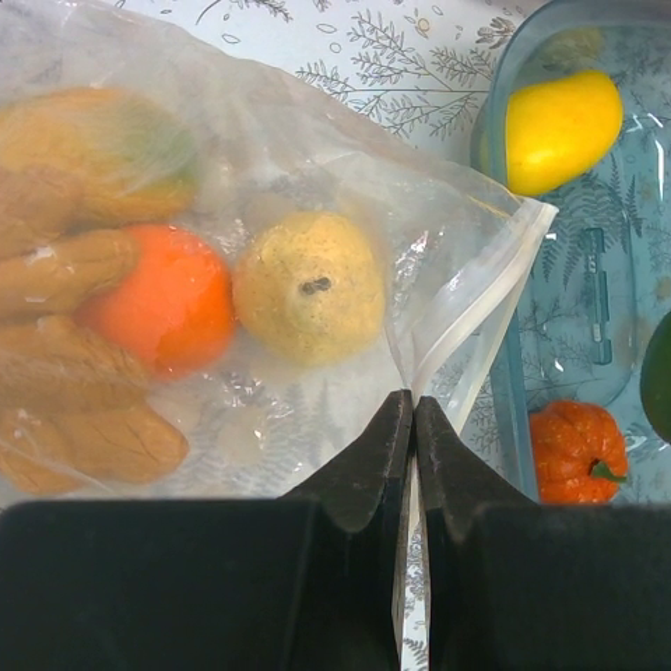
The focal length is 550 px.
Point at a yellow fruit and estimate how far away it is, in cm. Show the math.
Location: (309, 283)
Endpoints: (268, 231), (355, 352)
Apparent span = √((355 − 268)² + (352 − 231)²) = 149 px
Real span ≈ 7.2 cm
Distance = focal length × real span ÷ apparent span = 550 × 7.2 ÷ 149 = 26.6 cm
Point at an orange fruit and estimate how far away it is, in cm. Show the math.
Location: (169, 313)
Endpoints: (137, 355), (203, 242)
Apparent span = √((203 − 137)² + (355 − 242)²) = 131 px
Real span ≈ 6.2 cm
Distance = focal length × real span ÷ apparent span = 550 × 6.2 ÷ 131 = 26.0 cm
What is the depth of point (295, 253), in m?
0.25
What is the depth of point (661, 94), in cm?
43.1
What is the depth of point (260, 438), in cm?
32.5
